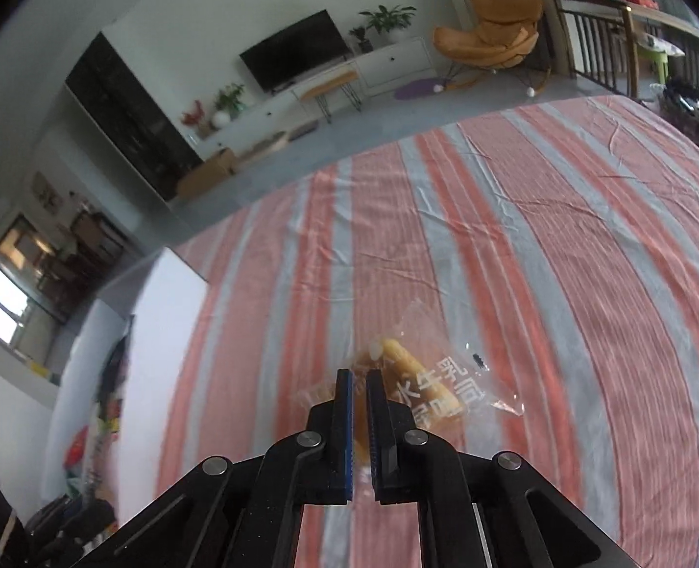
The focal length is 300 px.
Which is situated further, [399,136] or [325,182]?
[399,136]

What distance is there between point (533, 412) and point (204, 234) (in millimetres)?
624

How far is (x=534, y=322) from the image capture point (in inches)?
7.86

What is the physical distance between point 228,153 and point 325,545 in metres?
2.997

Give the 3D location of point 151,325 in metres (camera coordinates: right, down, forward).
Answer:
(-0.241, 0.047, 0.307)

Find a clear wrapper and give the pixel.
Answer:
(424, 383)

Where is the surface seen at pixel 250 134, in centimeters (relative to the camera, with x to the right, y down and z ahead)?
(-92.8, -140.6, 247.9)

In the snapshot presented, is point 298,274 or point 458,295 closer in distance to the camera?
point 458,295

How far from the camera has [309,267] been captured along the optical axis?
0.352 meters

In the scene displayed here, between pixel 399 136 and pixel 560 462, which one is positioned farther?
pixel 399 136

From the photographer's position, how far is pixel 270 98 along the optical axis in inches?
87.73

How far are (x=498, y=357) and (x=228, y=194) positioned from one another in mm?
2468

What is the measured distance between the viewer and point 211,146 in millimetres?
2549

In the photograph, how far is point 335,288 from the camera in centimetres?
31.3

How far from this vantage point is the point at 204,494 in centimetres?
5.0

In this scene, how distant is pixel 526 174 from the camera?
0.295 m

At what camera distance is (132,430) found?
0.249 m

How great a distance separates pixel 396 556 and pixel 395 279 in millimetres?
237
